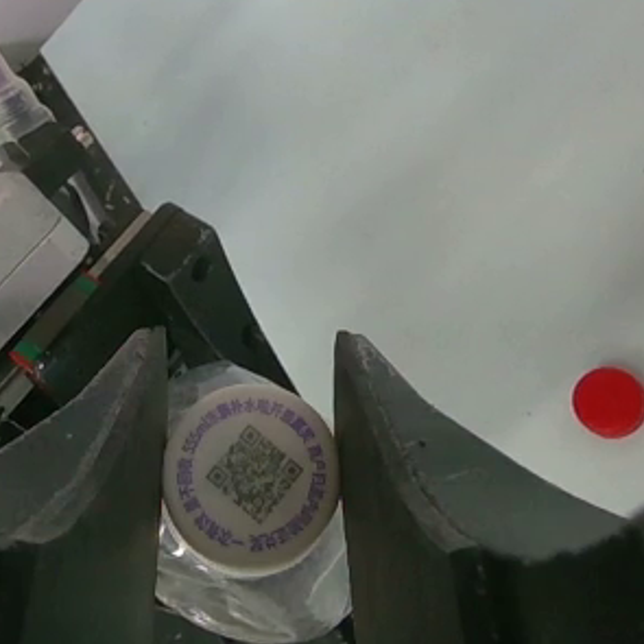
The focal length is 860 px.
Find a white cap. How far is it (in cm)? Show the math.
Position in the image: (247, 459)
Edges: (251, 385), (251, 575)
Span in pixels = 575 - 385 = 190 px
Real span ≈ 2.8 cm
Depth = focal length * real span / span in pixels = 860 * 2.8 / 190 = 12.7 cm
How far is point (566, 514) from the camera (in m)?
0.07
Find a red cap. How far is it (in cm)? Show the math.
Position in the image: (607, 398)
Edges: (610, 367), (610, 437)
Span in pixels = 437 - 367 = 70 px
Real span ≈ 3.2 cm
Depth = focal length * real span / span in pixels = 860 * 3.2 / 70 = 39.3 cm
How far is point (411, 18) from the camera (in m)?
0.54
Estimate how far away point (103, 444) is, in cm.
9.5
